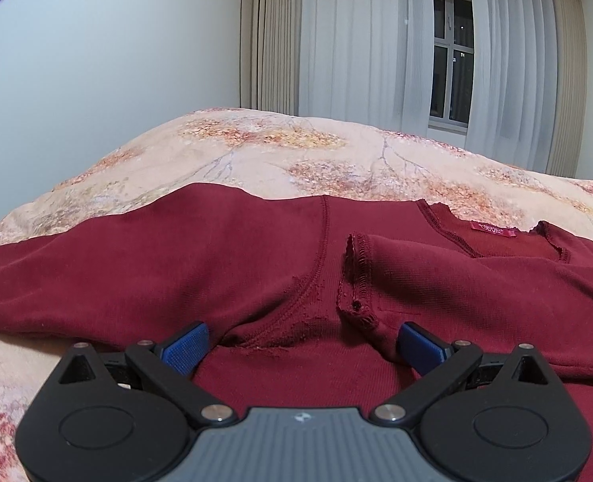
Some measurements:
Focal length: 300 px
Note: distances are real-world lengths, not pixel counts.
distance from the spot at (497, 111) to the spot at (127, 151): 2.63m.
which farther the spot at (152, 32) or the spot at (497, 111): The spot at (497, 111).
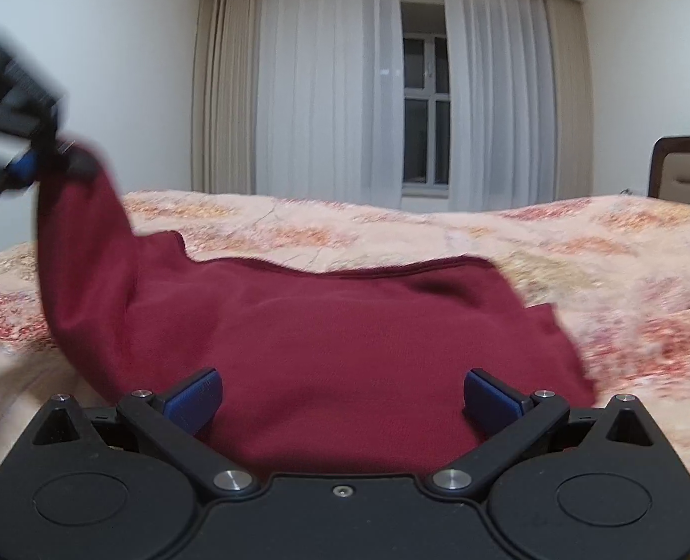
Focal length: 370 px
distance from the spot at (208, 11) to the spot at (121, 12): 1.09m.
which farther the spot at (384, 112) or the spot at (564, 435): The spot at (384, 112).
